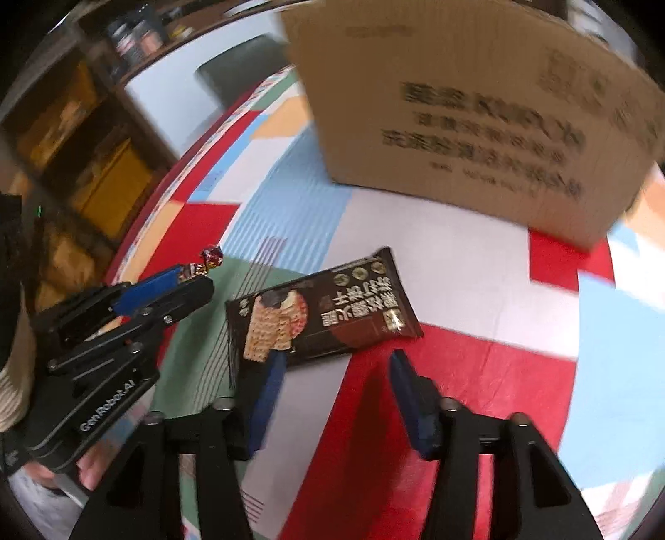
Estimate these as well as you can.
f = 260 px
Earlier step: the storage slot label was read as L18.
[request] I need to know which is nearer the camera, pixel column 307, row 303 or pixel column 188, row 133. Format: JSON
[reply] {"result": "pixel column 307, row 303"}
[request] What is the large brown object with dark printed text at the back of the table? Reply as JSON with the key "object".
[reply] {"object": "cardboard box"}
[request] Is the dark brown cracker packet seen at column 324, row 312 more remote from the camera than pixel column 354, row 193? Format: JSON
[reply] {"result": false}
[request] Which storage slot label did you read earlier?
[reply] The storage slot label I read was L18.
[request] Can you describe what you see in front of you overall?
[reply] A table with a colourful cloth holds a dark snack packet, with a cardboard box standing behind it. My black gripper jaws reach in from the bottom, and another black gripper is visible on the left. Shelves and a chair can be seen in the background.
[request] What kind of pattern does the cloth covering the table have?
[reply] Colourful patchwork of blocks and stripes
